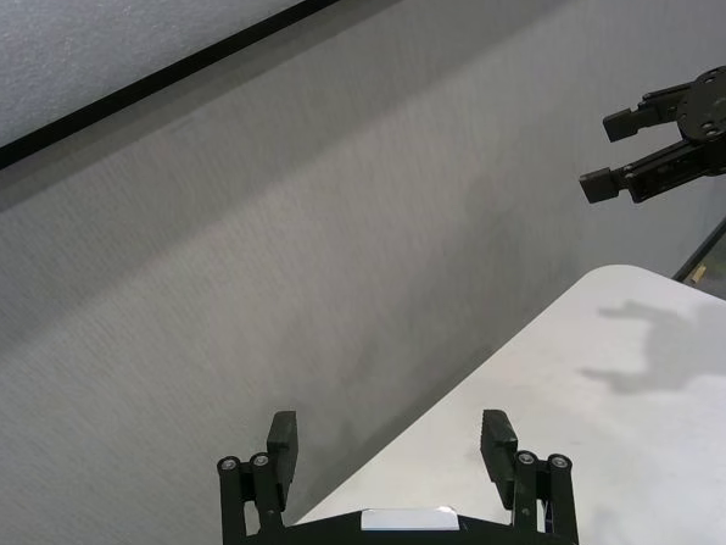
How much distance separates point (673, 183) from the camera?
271mm

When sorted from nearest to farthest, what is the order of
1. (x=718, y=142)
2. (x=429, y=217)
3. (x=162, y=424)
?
1. (x=718, y=142)
2. (x=162, y=424)
3. (x=429, y=217)

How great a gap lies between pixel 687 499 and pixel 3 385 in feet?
1.912

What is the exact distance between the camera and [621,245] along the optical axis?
3.014 ft

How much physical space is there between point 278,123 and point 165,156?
0.345ft

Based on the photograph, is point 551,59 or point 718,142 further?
point 551,59

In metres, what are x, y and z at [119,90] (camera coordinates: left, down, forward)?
(0.172, -0.128, 0.338)

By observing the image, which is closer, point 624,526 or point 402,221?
point 624,526

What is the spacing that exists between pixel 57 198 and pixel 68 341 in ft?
0.403

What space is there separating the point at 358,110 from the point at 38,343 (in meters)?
0.356

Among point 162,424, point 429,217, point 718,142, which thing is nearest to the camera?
point 718,142

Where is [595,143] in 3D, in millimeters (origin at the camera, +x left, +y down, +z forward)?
(-359, -200, 742)

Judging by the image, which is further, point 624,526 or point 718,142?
point 624,526

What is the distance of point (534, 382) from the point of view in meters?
0.527

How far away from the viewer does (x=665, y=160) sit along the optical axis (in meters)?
0.268

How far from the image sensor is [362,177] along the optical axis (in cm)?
51.4

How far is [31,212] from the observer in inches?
13.89

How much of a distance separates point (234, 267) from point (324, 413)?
0.816 feet

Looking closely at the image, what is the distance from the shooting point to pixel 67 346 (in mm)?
400

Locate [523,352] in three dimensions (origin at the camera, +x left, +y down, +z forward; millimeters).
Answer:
(-188, 95, 560)

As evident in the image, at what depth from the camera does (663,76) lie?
78.6 centimetres

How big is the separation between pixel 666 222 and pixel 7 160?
1.114m

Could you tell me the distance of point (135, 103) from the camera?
1.203ft
